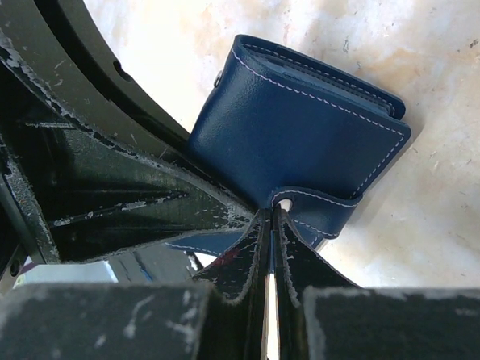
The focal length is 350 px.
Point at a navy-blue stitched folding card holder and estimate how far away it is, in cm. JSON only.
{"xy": [300, 133], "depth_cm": 12.7}
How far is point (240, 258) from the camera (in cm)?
9.1
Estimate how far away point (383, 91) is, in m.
0.138
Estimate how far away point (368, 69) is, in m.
0.152
